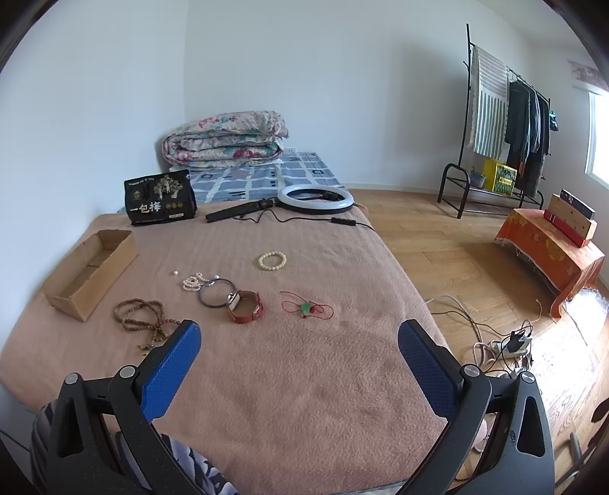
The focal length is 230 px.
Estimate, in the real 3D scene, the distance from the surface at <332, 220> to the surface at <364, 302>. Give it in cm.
~30.9cm.

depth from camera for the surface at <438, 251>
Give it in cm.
~113.9cm.

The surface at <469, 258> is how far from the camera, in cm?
~107.8cm.

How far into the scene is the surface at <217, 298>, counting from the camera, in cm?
~39.4cm.

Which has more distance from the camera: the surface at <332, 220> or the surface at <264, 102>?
The surface at <264, 102>.

